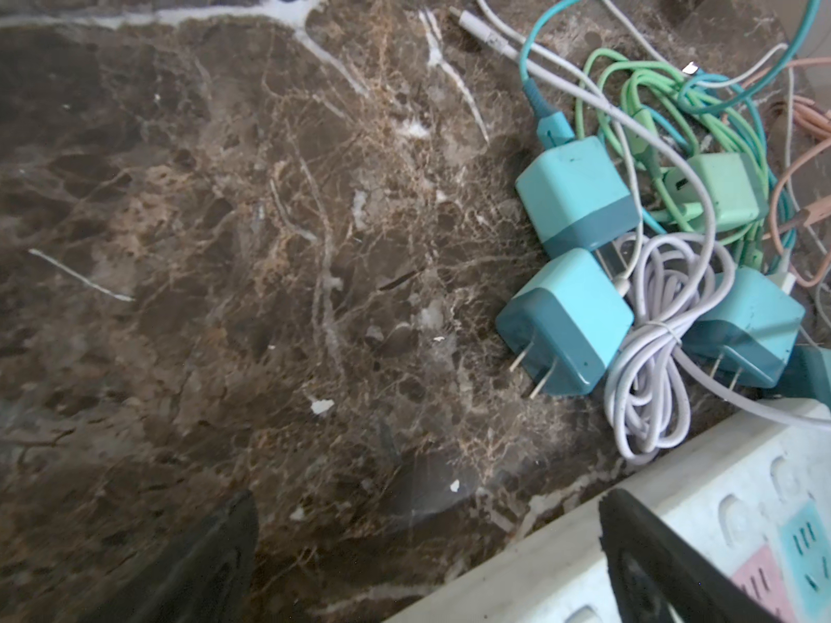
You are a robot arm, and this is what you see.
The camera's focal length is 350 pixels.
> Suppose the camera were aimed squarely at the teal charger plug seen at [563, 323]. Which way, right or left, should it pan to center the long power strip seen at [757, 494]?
right
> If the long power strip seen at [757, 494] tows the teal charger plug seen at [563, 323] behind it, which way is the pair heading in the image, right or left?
right
